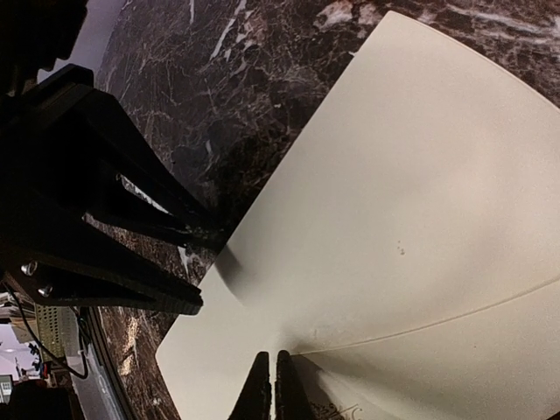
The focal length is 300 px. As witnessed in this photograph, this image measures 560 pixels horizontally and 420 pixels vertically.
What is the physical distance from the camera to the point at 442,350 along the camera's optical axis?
6.0cm

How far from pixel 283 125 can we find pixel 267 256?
4.7cm

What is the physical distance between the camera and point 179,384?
0.15m

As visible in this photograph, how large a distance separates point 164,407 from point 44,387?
3059mm

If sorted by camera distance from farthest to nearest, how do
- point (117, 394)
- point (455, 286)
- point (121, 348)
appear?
point (117, 394)
point (121, 348)
point (455, 286)

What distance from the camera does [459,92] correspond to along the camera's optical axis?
6.1cm

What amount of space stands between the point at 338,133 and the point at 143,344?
197mm

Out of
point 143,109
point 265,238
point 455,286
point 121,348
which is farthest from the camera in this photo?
point 121,348

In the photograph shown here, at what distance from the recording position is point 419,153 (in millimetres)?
69

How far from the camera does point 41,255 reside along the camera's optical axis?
0.07 m

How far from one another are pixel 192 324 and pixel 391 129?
0.414ft

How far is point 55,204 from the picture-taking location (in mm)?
74

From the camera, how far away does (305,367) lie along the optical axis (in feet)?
0.29

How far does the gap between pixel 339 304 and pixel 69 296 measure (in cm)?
10.2

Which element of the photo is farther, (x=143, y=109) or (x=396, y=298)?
(x=143, y=109)

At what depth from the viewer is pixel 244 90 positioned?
0.12m

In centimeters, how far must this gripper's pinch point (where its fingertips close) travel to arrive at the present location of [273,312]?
1.8

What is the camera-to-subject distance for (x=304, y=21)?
0.10 m

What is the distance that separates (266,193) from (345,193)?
1.31 inches

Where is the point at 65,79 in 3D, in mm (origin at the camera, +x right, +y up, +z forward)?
(-92, 58, 102)

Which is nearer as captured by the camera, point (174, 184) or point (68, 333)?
point (174, 184)

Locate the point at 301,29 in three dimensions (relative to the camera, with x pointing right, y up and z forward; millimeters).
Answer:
(11, 70, 101)

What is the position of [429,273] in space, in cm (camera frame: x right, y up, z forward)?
(3.8, -1.5, 6.5)

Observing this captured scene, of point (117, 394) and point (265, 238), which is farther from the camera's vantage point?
point (117, 394)

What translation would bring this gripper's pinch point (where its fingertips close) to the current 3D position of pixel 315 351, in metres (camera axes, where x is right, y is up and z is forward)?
(0.013, 0.007, -0.006)

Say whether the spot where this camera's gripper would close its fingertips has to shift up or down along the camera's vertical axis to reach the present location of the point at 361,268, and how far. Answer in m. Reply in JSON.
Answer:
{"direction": "up", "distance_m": 0.036}

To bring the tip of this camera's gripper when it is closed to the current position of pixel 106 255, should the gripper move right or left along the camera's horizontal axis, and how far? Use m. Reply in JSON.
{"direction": "left", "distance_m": 0.049}
